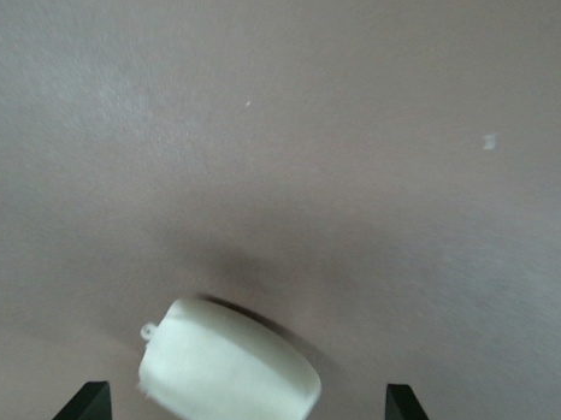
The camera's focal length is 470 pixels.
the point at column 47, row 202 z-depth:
19 cm
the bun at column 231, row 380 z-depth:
16 cm
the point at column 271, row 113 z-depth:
20 cm
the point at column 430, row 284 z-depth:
20 cm
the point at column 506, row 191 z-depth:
20 cm
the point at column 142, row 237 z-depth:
20 cm
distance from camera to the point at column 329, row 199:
20 cm
